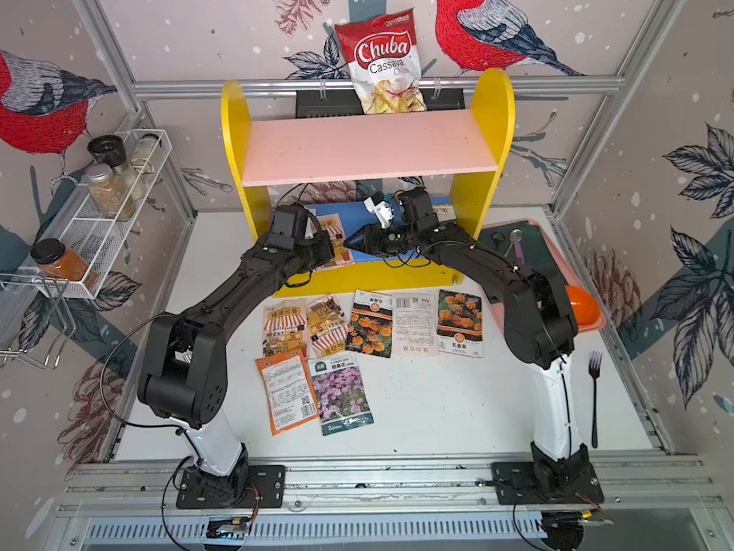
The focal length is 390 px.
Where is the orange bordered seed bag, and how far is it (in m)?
(291, 400), 0.852 m
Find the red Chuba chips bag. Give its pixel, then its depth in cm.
(381, 52), 83.4 cm
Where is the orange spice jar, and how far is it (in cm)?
(51, 256), 59.5 cm
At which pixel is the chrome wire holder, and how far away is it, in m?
(24, 320), 0.674 m
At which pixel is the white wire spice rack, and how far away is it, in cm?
(75, 260), 64.2 cm
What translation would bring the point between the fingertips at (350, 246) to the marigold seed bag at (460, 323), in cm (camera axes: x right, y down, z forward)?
27.8, 19.5, 4.5
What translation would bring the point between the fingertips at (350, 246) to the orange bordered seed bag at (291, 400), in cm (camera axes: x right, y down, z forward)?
-12.9, 33.9, -7.6
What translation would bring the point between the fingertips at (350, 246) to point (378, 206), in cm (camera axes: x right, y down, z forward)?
6.7, -9.3, -3.7
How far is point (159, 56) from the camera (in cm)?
91.3
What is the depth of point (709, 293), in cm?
74.8
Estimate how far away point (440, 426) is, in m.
0.827
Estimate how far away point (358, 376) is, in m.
0.883
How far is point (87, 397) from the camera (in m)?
0.811
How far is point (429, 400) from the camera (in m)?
0.854
